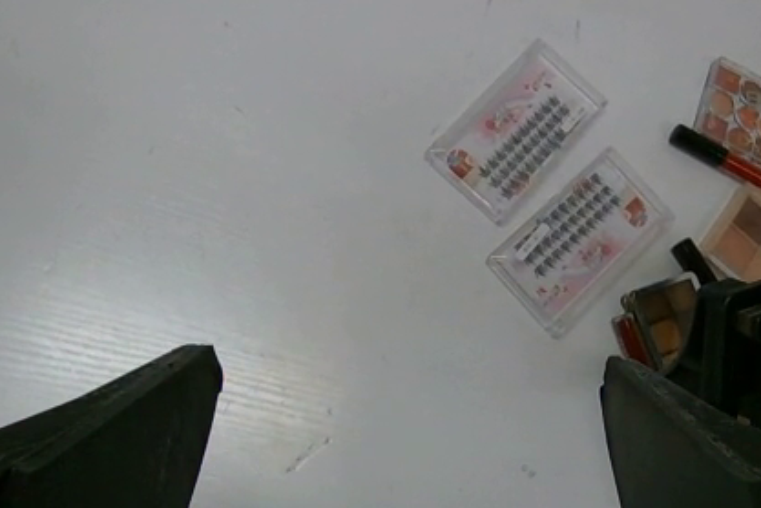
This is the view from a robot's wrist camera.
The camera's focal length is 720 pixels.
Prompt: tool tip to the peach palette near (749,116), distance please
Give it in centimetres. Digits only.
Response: 44.2

